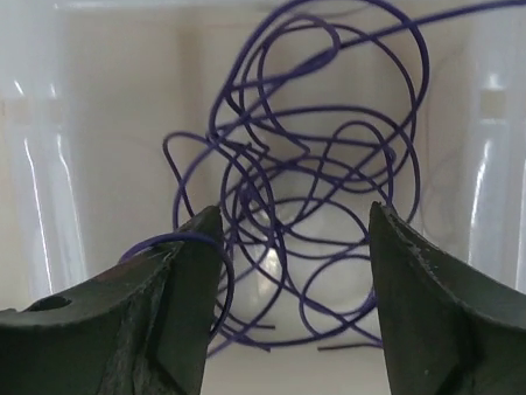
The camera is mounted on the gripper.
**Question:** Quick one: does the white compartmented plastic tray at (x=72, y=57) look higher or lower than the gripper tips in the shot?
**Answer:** higher

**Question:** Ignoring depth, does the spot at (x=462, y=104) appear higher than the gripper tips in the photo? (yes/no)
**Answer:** yes

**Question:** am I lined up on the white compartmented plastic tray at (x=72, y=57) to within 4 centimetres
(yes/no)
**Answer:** no

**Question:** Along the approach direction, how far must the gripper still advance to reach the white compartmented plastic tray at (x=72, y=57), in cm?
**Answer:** 1.4 centimetres

